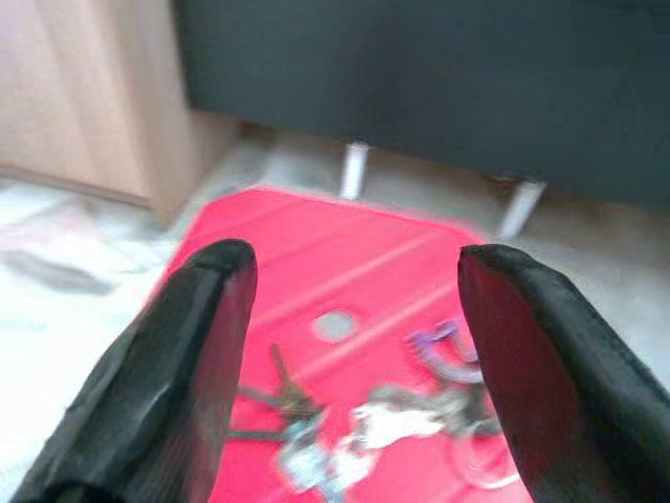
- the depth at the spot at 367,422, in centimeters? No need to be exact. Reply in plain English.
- The estimated depth of the spot at 367,422 from the camera is 25 centimeters.
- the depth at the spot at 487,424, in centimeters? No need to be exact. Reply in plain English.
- The estimated depth of the spot at 487,424 from the camera is 25 centimeters.
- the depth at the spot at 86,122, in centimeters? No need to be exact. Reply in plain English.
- The estimated depth of the spot at 86,122 from the camera is 77 centimeters.
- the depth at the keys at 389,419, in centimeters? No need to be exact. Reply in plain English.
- The estimated depth of the keys at 389,419 from the camera is 25 centimeters.
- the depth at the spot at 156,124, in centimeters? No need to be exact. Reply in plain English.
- The estimated depth of the spot at 156,124 from the camera is 81 centimeters.
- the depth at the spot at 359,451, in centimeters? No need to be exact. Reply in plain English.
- The estimated depth of the spot at 359,451 from the camera is 24 centimeters.
